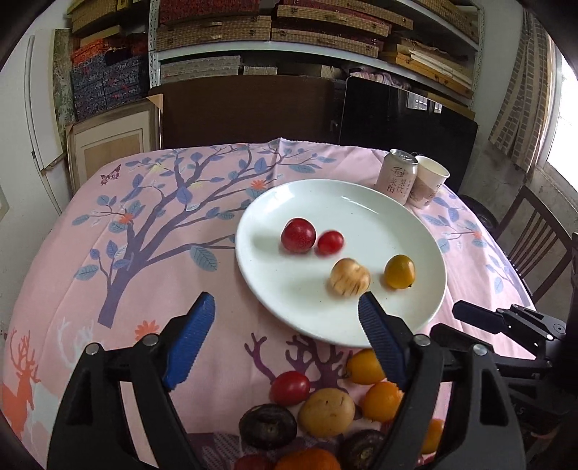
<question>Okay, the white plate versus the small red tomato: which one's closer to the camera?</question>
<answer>The small red tomato.</answer>
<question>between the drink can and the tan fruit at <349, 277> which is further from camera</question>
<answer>The drink can.</answer>
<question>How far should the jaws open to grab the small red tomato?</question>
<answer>Around 32 millimetres.</answer>
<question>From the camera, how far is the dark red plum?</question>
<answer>Around 237 millimetres.</answer>
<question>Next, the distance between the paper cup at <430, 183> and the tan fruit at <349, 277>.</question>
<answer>Around 256 millimetres.</answer>
